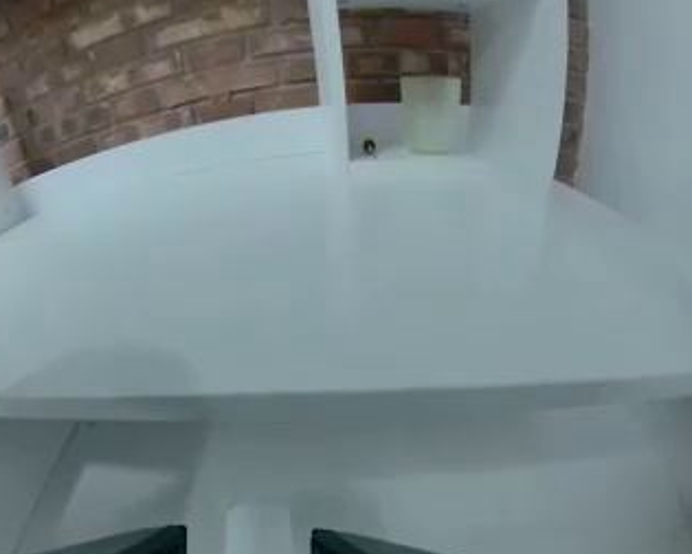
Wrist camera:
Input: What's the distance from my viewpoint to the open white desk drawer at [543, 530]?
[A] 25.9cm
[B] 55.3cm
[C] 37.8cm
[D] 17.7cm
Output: [D] 17.7cm
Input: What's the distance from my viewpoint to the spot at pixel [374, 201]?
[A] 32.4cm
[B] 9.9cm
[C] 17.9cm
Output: [A] 32.4cm
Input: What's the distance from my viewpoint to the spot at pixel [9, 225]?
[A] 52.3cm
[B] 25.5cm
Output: [A] 52.3cm
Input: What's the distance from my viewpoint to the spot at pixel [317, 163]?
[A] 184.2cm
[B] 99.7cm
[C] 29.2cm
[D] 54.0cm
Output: [D] 54.0cm
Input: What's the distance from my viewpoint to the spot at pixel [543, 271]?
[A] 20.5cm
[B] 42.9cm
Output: [A] 20.5cm
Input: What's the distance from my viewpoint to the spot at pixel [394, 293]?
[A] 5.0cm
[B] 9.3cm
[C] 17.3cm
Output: [C] 17.3cm
